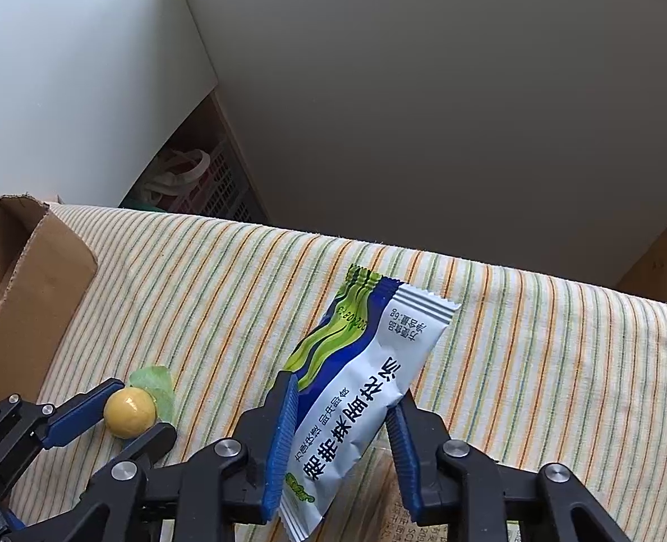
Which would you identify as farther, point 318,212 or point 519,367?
point 318,212

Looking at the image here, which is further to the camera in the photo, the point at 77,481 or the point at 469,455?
the point at 77,481

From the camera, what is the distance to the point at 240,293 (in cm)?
17.8

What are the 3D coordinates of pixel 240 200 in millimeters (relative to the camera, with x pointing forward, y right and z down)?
(820, -228, -175)

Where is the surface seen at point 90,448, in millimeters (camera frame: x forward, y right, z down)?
(144, -143, 99)

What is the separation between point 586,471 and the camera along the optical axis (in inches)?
4.16

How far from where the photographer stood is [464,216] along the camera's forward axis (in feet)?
2.303

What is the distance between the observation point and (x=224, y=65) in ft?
1.792

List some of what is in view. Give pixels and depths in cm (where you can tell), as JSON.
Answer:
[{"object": "packet", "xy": [369, 395], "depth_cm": 10.0}, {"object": "jelly cup", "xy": [129, 413], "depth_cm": 13.7}, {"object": "box", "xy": [32, 289]}]

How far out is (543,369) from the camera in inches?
5.29

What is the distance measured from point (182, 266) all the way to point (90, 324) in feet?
0.264

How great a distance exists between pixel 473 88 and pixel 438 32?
10.8cm

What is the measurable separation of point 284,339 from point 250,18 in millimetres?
546

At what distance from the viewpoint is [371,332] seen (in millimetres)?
111

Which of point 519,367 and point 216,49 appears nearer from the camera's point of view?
point 519,367

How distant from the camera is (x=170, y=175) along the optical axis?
62.9 centimetres

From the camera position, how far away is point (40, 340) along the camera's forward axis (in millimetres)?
163

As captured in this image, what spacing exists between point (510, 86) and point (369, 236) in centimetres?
52.9
